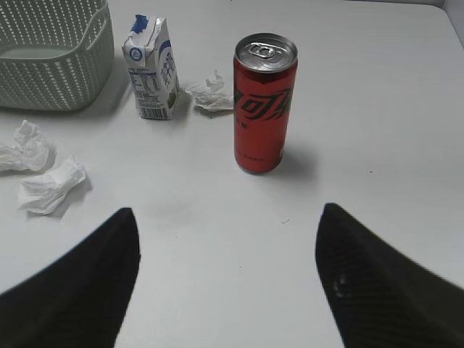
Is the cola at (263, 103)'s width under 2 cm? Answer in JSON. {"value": false}
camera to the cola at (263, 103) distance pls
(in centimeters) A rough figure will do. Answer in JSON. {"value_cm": 32}
